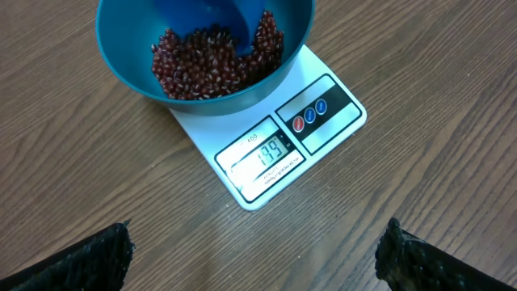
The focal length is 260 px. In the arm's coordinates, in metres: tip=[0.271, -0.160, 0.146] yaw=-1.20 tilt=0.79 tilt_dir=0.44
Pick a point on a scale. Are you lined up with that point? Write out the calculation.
Scale: at (261, 144)
Where the gripper would land if it went straight down: (269, 237)
Offset right in the picture ≈ -0.006 m
Offset up in the picture ≈ 0.083 m
Picture right, in the arm's axes = (cos(yaw), sin(yaw)) = (cos(-1.20), sin(-1.20)) = (0.362, -0.932)
Picture up, in the arm's axes = (-sin(yaw), cos(yaw)) = (0.932, 0.362)
Move = offset right × picture right + offset up × picture up = -0.006 × (0.362, -0.932) + 0.083 × (0.932, 0.362) = (0.075, 0.036) m
Goal = tip + move = (0.271, -0.160) + (0.075, 0.036) = (0.346, -0.124) m
Length of the move = √(0.075² + 0.036²) = 0.083 m
Lined up (within 0.02 m)? 0.083 ≥ 0.02, so no
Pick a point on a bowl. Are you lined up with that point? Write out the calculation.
Bowl: at (132, 24)
Where the gripper would land if it went straight down: (269, 237)
Offset right in the picture ≈ -0.119 m
Offset up in the picture ≈ 0.176 m
Picture right, in the arm's axes = (cos(yaw), sin(yaw)) = (cos(-1.20), sin(-1.20)) = (0.362, -0.932)
Picture up, in the arm's axes = (-sin(yaw), cos(yaw)) = (0.932, 0.362)
Move = offset right × picture right + offset up × picture up = -0.119 × (0.362, -0.932) + 0.176 × (0.932, 0.362) = (0.121, 0.175) m
Goal = tip + move = (0.271, -0.160) + (0.121, 0.175) = (0.392, 0.015) m
Length of the move = √(0.121² + 0.175²) = 0.213 m
Lined up (within 0.02 m)? 0.213 ≥ 0.02, so no
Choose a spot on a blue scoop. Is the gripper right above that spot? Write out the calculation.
Blue scoop: at (189, 14)
Where the gripper would land if it went straight down: (269, 237)
Offset right in the picture ≈ -0.078 m
Offset up in the picture ≈ 0.210 m
Picture right, in the arm's axes = (cos(yaw), sin(yaw)) = (cos(-1.20), sin(-1.20)) = (0.362, -0.932)
Picture up, in the arm's axes = (-sin(yaw), cos(yaw)) = (0.932, 0.362)
Move = offset right × picture right + offset up × picture up = -0.078 × (0.362, -0.932) + 0.210 × (0.932, 0.362) = (0.167, 0.149) m
Goal = tip + move = (0.271, -0.160) + (0.167, 0.149) = (0.438, -0.011) m
Length of the move = √(0.167² + 0.149²) = 0.224 m
Lined up (within 0.02 m)? 0.224 ≥ 0.02, so no
